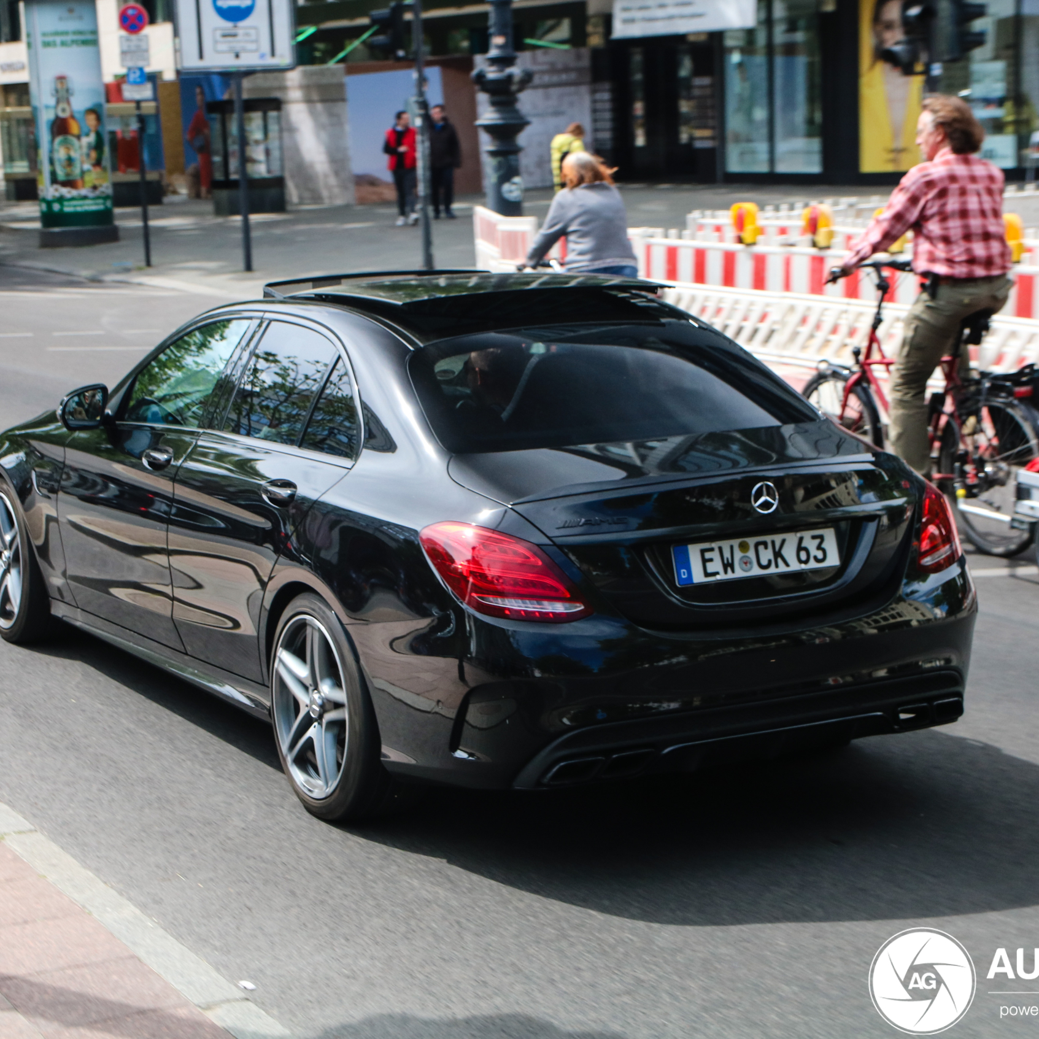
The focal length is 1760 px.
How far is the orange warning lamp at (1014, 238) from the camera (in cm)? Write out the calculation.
Endpoints: (1012, 212), (1017, 263)
Physical size ≈ 38.7 cm
Apparent size = sqrt((1017 - 1012)^2 + (263 - 212)^2) = 51 px
Depth = focal length * physical size / apparent size = 1760 * 38.7 / 51 = 1335.5 cm
